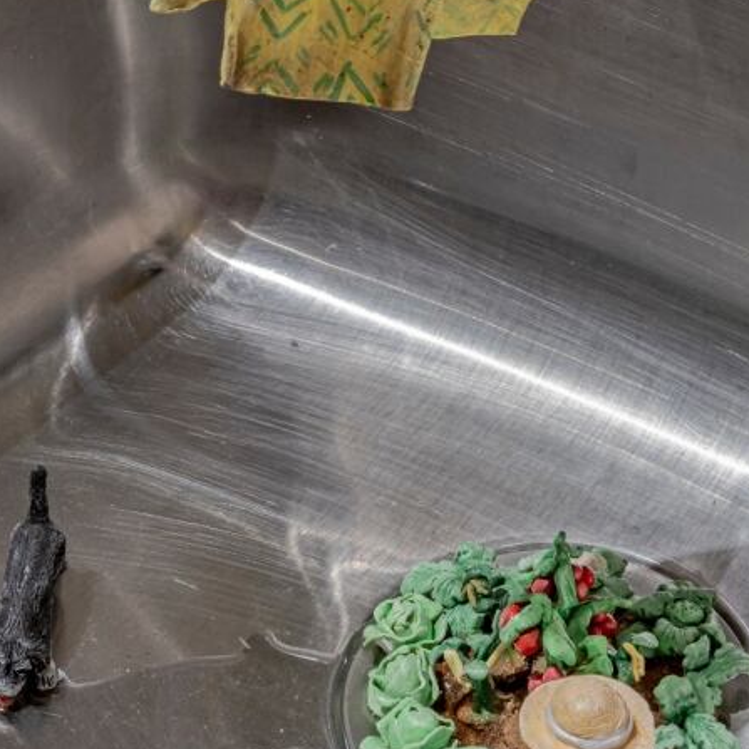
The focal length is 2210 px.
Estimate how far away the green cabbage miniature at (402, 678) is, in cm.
72.2
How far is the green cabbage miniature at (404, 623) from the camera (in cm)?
74.1
